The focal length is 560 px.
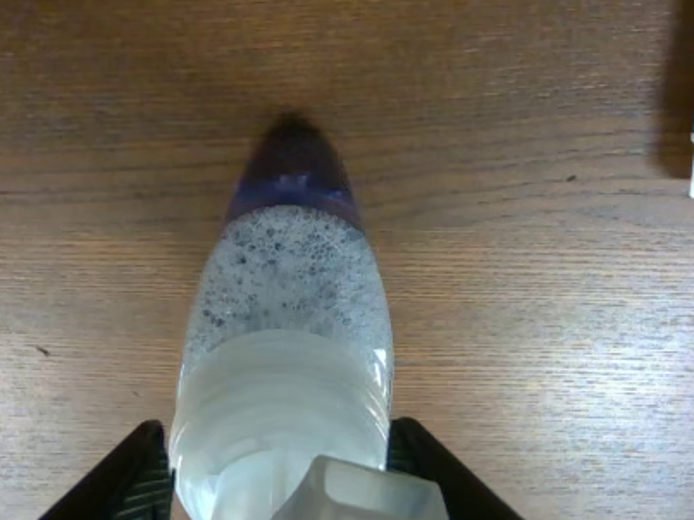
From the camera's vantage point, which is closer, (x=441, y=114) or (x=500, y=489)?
(x=441, y=114)

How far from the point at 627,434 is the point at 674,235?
95mm

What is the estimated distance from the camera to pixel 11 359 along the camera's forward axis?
230mm

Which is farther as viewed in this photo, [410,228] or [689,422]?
[689,422]

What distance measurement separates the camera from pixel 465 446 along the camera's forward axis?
0.262 meters

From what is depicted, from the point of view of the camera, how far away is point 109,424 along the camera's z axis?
0.809 ft

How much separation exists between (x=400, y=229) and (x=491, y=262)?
39 millimetres

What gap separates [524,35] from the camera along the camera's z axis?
19.5cm

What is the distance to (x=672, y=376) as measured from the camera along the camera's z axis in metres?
0.253

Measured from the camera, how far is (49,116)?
19.3 cm

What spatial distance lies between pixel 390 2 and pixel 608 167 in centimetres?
10.0

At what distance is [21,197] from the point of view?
203 millimetres

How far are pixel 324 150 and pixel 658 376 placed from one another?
17.3 centimetres

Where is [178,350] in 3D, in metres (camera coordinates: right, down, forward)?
(-0.072, 0.039, 0.233)

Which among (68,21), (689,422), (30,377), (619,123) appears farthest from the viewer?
(689,422)

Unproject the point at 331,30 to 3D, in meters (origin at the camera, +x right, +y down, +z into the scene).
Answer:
(-0.006, -0.078, 0.189)

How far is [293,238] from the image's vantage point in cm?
13.7

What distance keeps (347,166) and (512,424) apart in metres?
0.140

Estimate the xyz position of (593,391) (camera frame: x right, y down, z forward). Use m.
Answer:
(0.105, 0.057, 0.254)

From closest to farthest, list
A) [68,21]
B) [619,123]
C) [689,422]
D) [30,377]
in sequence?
[68,21] → [619,123] → [30,377] → [689,422]

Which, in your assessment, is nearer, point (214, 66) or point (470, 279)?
point (214, 66)

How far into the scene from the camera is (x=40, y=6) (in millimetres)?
179

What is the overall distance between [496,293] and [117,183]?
15.5cm
